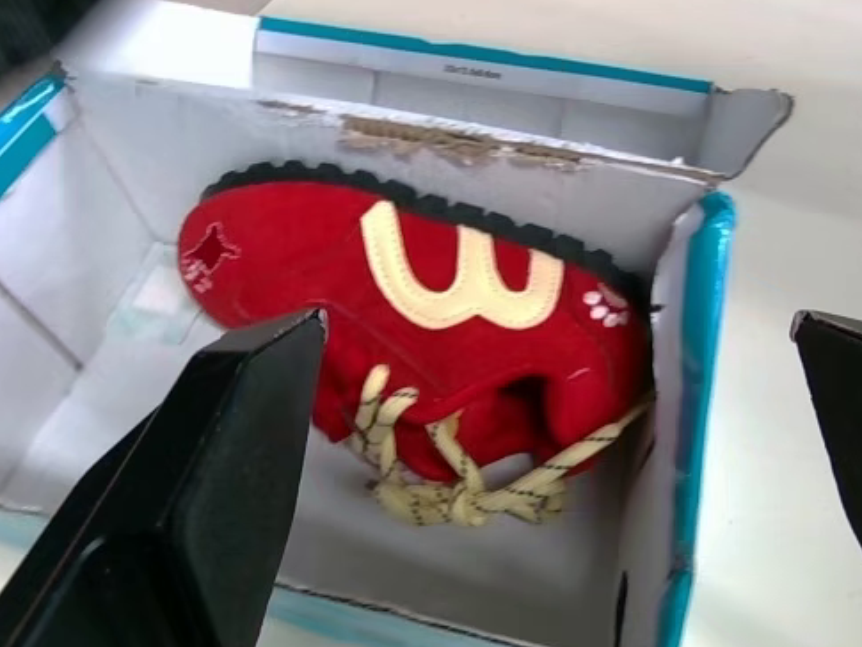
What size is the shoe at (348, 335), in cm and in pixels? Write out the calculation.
Real span ≈ 13.4 cm
Opposite edges: (187, 284), (626, 423)
Span in pixels = √((626 - 187)² + (423 - 284)²) = 460 px
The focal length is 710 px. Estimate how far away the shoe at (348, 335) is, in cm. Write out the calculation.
Depth = focal length × real span / span in pixels = 710 × 13.4 / 460 = 20.7 cm
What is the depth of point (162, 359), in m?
0.229
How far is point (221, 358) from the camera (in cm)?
7.8
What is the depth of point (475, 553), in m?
0.193
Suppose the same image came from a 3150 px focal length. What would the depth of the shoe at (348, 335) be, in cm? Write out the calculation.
Depth = focal length × real span / span in pixels = 3150 × 13.4 / 460 = 91.8 cm
